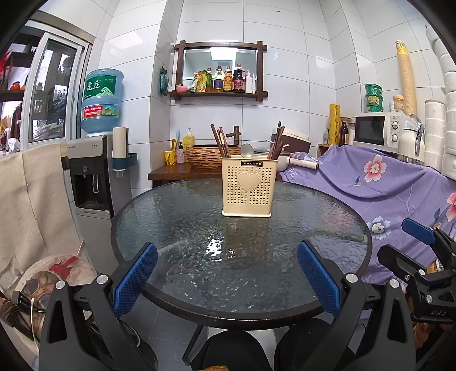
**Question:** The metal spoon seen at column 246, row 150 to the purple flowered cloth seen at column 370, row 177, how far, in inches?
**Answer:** Roughly 30.4 inches in a straight line.

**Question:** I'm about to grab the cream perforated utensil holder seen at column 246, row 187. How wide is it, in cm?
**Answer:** Somewhere near 13.1 centimeters.

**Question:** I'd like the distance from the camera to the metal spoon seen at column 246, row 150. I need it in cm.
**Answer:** Somewhere near 44.7 centimeters.

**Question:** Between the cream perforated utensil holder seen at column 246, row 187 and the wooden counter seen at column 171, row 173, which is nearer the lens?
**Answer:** The cream perforated utensil holder sits closer.

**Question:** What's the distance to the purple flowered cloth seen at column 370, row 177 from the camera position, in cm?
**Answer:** The camera is 71.0 centimeters from the purple flowered cloth seen at column 370, row 177.

